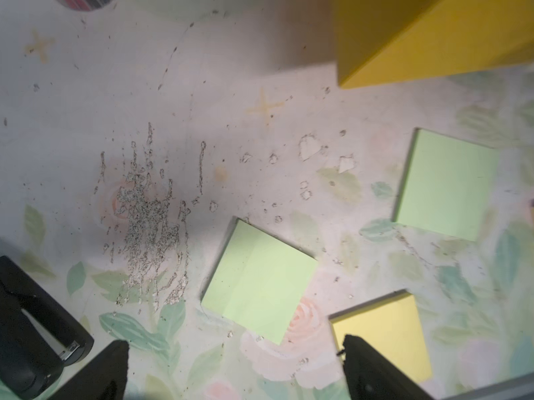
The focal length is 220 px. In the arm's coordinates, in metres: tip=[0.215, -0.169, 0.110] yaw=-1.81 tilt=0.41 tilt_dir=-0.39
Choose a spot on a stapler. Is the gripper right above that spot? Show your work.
Stapler: pixel (16, 325)
Spot straight below the gripper: (228, 267)
Gap right in the image ≈ -0.159 m
Gap up in the image ≈ -0.029 m
Image right, in the arm's axes = (cos(yaw), sin(yaw)) = (cos(-1.81), sin(-1.81)) = (-0.237, -0.972)
Image up, in the arm's axes = (-sin(yaw), cos(yaw)) = (0.972, -0.237)
Move = gap right × image right + gap up × image up = -0.159 × (-0.237, -0.972) + (-0.029) × (0.972, -0.237) = (0.009, 0.161) m
Goal = tip + move = (0.215, -0.169) + (0.009, 0.161) = (0.224, -0.008) m
Length of the move = √(0.009² + 0.161²) = 0.161 m
Lined up (within 0.02 m)? 0.161 ≥ 0.02, so no
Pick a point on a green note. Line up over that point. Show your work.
Green note: pixel (260, 280)
Spot straight below the gripper: (228, 267)
Gap right in the image ≈ 0.027 m
Gap up in the image ≈ -0.010 m
Image right, in the arm's axes = (cos(yaw), sin(yaw)) = (cos(-1.81), sin(-1.81)) = (-0.237, -0.972)
Image up, in the arm's axes = (-sin(yaw), cos(yaw)) = (0.972, -0.237)
Move = gap right × image right + gap up × image up = 0.027 × (-0.237, -0.972) + (-0.010) × (0.972, -0.237) = (-0.016, -0.024) m
Goal = tip + move = (0.215, -0.169) + (-0.016, -0.024) = (0.199, -0.193) m
Length of the move = √((-0.016)² + (-0.024)²) = 0.029 m
Lined up to begin with (within 0.02 m)? 0.029 ≥ 0.02, so no
